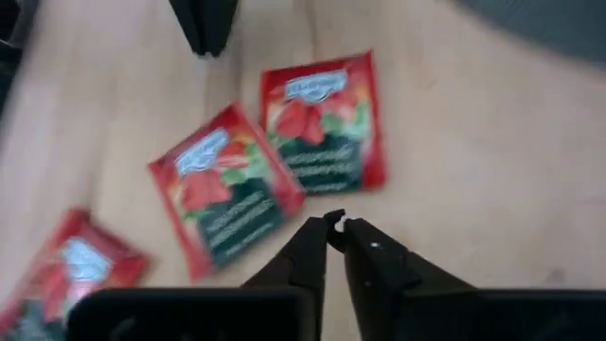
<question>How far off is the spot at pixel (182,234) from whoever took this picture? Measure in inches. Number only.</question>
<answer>6.3</answer>
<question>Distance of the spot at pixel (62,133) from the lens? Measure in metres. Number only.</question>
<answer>0.205</answer>
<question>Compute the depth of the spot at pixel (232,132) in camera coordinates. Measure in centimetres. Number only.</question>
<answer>16.9</answer>
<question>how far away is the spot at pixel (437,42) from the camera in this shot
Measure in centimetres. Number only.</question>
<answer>16.6</answer>
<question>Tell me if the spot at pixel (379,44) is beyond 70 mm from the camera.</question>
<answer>Yes</answer>
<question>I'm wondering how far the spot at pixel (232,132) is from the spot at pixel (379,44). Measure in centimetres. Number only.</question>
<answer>9.6</answer>
